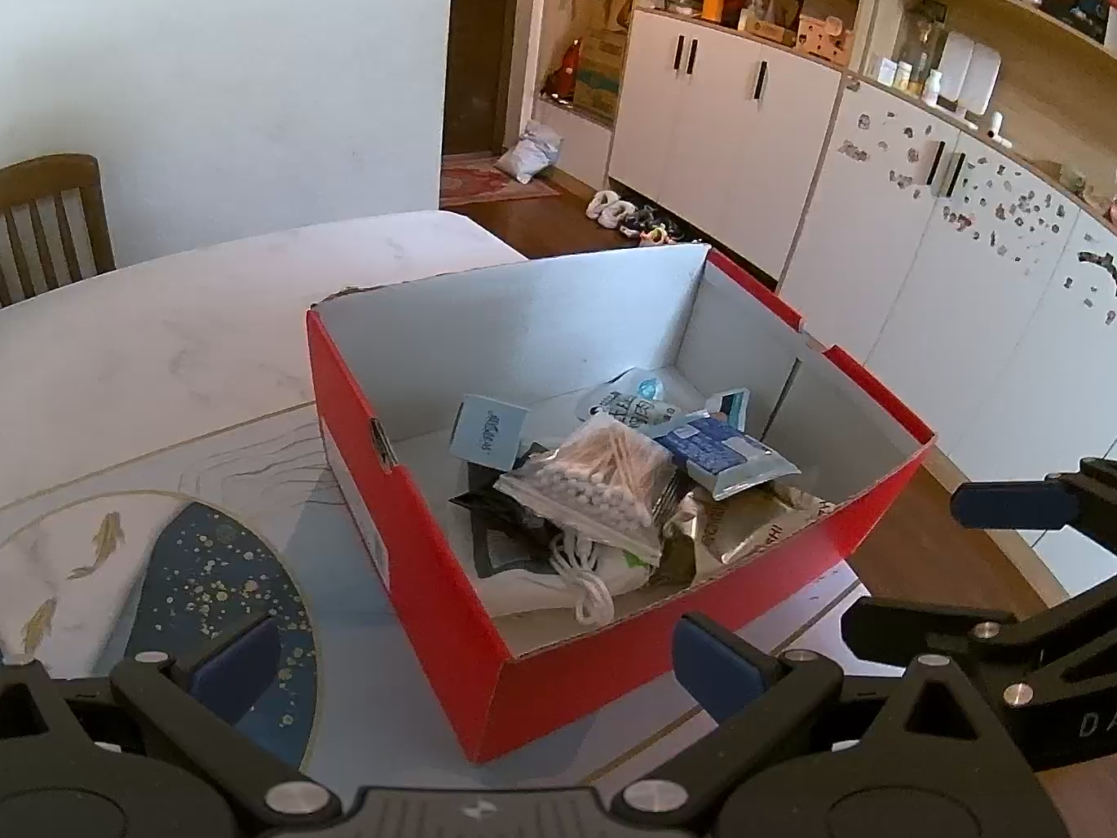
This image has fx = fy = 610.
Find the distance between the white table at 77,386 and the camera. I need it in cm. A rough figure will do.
approx. 45 centimeters

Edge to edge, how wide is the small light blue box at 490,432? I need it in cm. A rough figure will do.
approx. 3 centimeters

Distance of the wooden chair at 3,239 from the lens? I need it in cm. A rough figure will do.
approx. 81 centimeters

